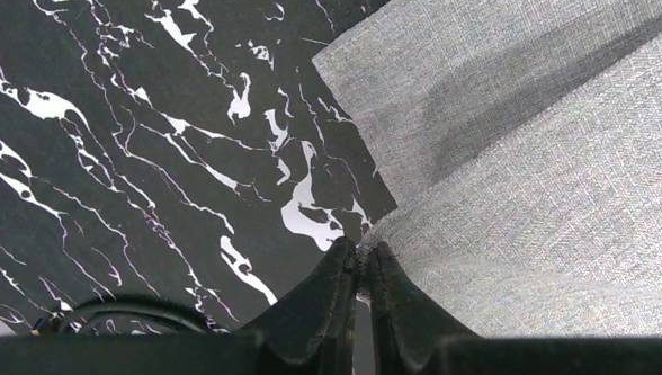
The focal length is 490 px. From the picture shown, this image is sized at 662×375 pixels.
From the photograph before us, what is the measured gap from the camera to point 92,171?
0.255 m

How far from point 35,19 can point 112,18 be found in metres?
0.039

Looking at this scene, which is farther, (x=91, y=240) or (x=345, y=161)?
(x=91, y=240)

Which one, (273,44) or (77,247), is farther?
(77,247)

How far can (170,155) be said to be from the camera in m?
0.235

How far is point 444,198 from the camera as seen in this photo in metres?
0.183

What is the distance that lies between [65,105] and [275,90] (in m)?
0.109

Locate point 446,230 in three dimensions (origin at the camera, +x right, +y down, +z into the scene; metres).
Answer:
(0.046, 0.017, 0.192)

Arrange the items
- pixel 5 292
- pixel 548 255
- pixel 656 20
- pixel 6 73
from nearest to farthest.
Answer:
1. pixel 656 20
2. pixel 548 255
3. pixel 6 73
4. pixel 5 292

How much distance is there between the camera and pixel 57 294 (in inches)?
12.41

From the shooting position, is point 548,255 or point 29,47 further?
point 29,47

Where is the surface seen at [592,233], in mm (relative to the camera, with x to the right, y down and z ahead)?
(101, 18, 180)

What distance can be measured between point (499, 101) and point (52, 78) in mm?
200

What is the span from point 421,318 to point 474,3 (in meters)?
0.121

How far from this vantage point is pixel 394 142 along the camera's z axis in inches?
7.70

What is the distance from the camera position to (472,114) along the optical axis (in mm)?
181

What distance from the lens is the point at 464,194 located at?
0.182 m

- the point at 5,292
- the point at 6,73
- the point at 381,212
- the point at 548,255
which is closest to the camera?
the point at 548,255

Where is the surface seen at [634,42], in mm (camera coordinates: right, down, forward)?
(102, -49, 155)

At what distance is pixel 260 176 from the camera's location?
22.5 cm

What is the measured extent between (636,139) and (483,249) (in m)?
0.070

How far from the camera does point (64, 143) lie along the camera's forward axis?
252 millimetres

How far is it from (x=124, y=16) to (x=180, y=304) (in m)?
0.159
